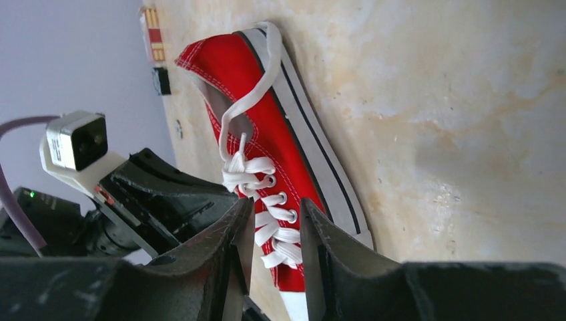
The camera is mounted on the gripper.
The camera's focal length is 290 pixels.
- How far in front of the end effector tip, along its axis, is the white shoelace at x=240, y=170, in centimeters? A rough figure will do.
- ~5 cm
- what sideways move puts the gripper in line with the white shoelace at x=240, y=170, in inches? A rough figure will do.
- 1 in left
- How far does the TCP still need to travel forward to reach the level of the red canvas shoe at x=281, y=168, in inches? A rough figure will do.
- ~2 in
